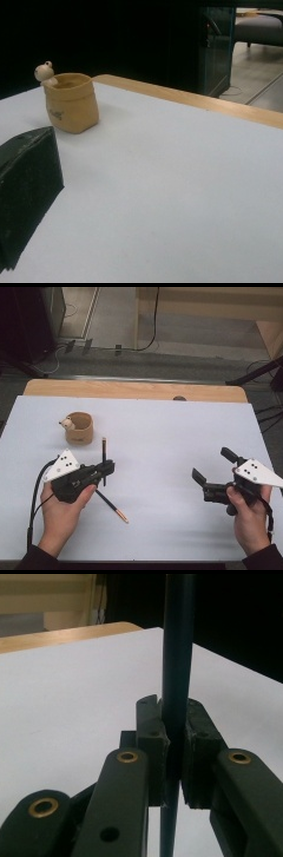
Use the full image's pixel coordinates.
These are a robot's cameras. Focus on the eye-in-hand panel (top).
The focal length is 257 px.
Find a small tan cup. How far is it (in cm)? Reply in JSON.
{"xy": [72, 102], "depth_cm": 38.2}
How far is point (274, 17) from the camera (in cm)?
295.0
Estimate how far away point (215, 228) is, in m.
0.246
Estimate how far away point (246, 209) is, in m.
0.264
